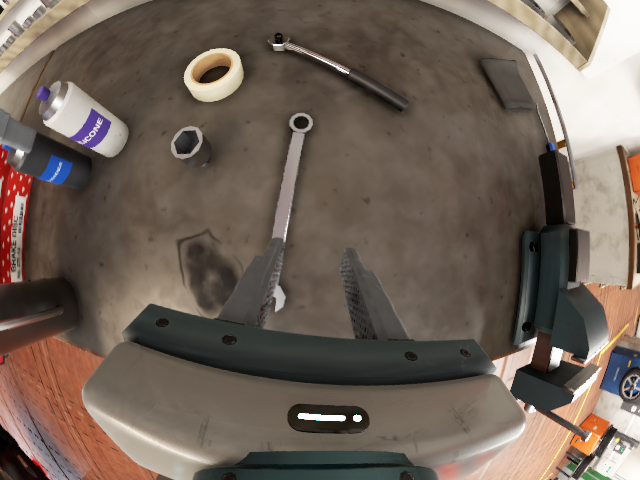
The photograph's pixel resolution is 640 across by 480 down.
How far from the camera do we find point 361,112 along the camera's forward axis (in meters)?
0.321

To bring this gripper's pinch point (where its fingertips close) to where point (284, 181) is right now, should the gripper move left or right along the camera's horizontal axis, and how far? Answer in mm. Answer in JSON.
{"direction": "left", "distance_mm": 39}

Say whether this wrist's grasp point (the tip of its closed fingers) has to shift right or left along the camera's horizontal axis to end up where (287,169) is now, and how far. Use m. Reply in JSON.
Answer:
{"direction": "left", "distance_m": 0.035}

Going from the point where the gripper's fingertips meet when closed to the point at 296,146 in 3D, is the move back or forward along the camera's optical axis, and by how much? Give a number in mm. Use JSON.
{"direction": "forward", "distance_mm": 94}

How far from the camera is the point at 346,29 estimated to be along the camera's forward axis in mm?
325

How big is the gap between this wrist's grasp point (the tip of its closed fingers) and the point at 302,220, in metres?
0.108

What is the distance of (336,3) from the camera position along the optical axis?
0.326 metres

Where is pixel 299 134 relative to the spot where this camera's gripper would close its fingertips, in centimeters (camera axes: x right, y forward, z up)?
(-2.1, 9.4, 15.4)

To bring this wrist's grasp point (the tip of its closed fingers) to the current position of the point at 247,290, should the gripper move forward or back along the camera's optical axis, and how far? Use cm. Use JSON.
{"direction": "back", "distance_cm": 9.4}

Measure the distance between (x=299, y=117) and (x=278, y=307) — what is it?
0.255 metres

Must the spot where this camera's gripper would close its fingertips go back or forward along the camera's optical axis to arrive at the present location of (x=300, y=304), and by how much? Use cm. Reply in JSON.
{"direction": "forward", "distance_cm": 9.7}

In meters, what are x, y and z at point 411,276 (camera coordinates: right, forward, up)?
(0.128, 0.320, -0.051)

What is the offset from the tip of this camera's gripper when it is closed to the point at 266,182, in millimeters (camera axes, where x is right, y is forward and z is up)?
(-63, 97, 88)

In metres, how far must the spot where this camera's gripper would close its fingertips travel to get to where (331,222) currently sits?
0.112

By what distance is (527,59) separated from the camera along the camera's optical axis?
0.387m

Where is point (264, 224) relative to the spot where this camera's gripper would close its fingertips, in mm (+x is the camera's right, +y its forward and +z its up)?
(-64, 95, 33)

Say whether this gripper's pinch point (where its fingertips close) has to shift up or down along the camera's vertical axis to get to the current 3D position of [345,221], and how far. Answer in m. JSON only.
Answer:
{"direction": "up", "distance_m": 0.038}

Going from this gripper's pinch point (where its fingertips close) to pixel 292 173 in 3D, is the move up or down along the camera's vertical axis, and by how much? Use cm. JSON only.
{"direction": "up", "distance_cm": 9.8}
